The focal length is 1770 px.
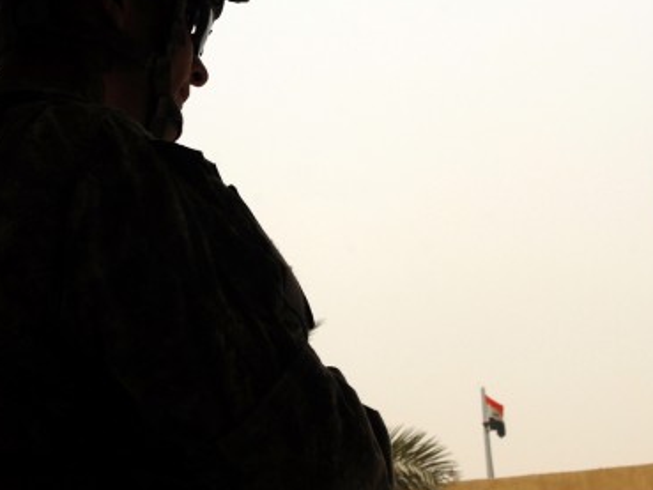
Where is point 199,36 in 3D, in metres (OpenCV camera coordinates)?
(-0.10, -0.17, 1.44)

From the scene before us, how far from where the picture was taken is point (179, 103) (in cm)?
142

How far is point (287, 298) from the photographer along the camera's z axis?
1247mm

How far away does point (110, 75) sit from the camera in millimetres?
1376

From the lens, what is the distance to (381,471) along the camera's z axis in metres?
1.22

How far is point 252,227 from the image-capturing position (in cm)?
126

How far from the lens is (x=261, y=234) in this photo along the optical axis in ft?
4.14

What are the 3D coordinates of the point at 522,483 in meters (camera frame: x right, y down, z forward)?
(2.29, 2.79, 20.65)

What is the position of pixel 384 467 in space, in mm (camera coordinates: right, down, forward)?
(41, 155, 1231)

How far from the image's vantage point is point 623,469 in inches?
807

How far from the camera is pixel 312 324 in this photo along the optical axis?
1.30 metres
